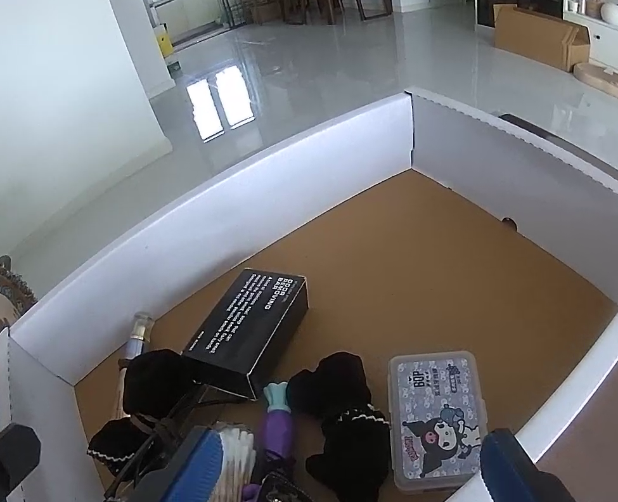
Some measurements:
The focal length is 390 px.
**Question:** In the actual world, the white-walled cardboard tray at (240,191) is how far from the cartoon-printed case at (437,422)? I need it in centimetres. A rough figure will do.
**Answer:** 26cm

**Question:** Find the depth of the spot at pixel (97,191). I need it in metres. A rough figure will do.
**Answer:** 1.94m

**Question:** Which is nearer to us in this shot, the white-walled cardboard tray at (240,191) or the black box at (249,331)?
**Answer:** the black box

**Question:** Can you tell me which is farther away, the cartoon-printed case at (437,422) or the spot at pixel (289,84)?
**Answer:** the spot at pixel (289,84)

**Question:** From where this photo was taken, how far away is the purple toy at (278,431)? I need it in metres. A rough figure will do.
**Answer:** 0.25m

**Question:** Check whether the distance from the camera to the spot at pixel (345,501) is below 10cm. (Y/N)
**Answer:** N

